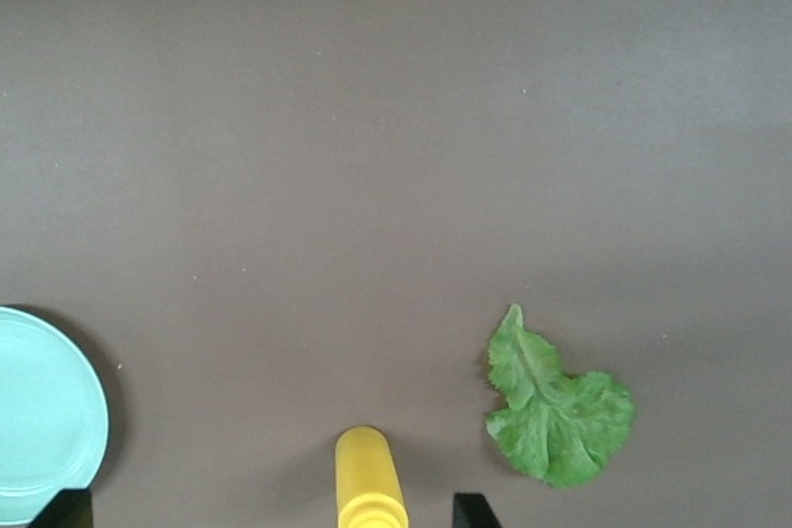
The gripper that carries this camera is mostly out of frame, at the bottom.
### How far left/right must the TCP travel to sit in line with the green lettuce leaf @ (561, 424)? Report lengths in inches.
Right by 8.9 in.

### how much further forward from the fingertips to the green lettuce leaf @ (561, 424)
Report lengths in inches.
14.0 in.

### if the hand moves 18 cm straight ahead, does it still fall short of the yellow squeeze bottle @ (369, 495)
Yes.

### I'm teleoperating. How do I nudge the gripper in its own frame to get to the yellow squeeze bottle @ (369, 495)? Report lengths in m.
Right by 0.047 m, down by 0.113 m and forward by 0.241 m.

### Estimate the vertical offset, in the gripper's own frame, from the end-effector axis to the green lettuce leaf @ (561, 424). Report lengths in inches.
Down by 4.1 in.

